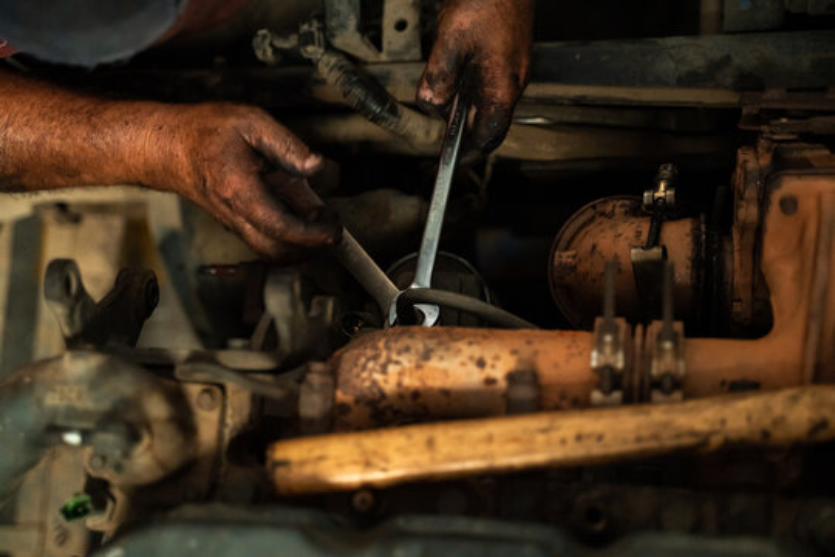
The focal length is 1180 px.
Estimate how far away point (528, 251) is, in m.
1.328
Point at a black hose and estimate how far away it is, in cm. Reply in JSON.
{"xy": [461, 305], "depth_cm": 96.3}
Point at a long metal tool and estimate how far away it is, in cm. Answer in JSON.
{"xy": [438, 209], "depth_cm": 102.6}
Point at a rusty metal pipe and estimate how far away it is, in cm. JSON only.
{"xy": [455, 373], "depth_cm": 84.9}
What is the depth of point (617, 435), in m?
0.779
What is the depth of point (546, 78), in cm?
107.9
